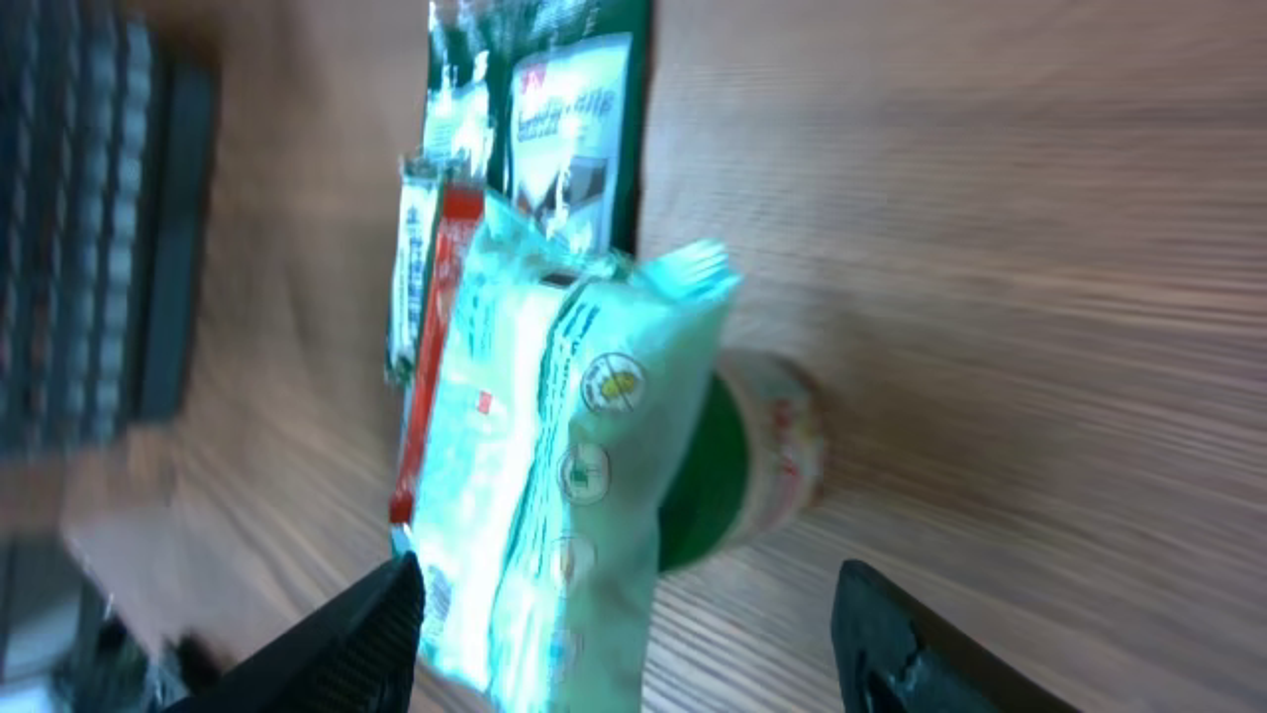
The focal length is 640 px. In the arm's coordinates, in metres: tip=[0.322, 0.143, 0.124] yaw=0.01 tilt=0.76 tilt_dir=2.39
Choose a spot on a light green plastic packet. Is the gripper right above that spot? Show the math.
Light green plastic packet: at (583, 333)
Spot straight below the gripper: (870, 487)
Error right in the image ≈ -0.022 m
Error up in the image ≈ 0.040 m
Image right, in the arm's axes = (cos(yaw), sin(yaw)) = (cos(0.01), sin(0.01)) = (1.000, 0.010)
Image up, in the arm's axes = (-sin(yaw), cos(yaw)) = (-0.010, 1.000)
Move = error right * image right + error up * image up = -0.022 * (1.000, 0.010) + 0.040 * (-0.010, 1.000) = (-0.022, 0.040) m
Target = tip + move = (0.322, 0.143) + (-0.022, 0.040) = (0.300, 0.183) m
Distance to move = sqrt((-0.022)^2 + 0.040^2) = 0.046 m
Lined up (within 0.02 m)? 0.046 >= 0.02, so no
